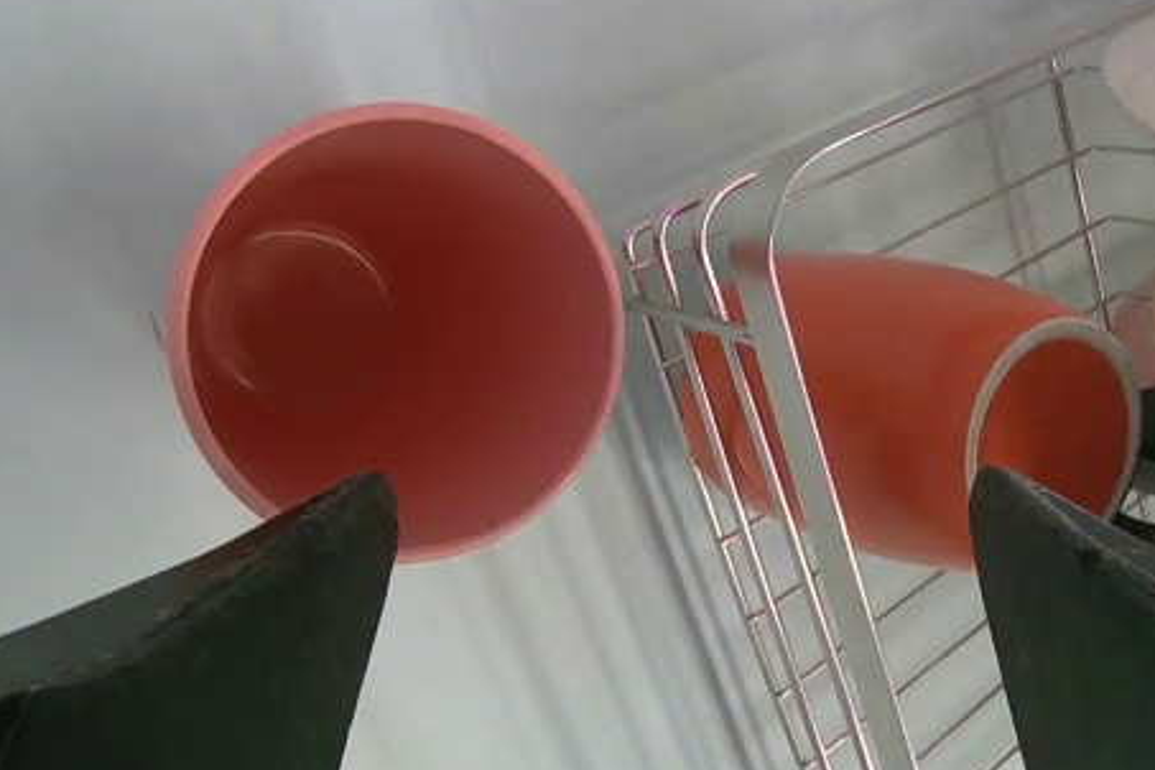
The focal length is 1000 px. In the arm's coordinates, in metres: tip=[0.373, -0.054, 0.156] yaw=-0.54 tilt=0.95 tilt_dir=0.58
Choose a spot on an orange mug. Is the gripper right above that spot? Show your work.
Orange mug: pixel (947, 373)
Going straight down, the gripper lands at: (556, 462)
Error right in the picture ≈ 0.090 m
Error up in the picture ≈ 0.015 m
Picture right, in the arm's axes = (cos(yaw), sin(yaw)) = (cos(-0.54), sin(-0.54)) = (0.858, -0.514)
Picture up, in the arm's axes = (-sin(yaw), cos(yaw)) = (0.514, 0.858)
Move = error right * picture right + error up * picture up = 0.090 * (0.858, -0.514) + 0.015 * (0.514, 0.858) = (0.085, -0.033) m
New position = tip + move = (0.373, -0.054) + (0.085, -0.033) = (0.458, -0.087) m
Length of the move = sqrt(0.085^2 + (-0.033)^2) = 0.091 m
Lined up (within 0.02 m)? 0.091 >= 0.02, so no
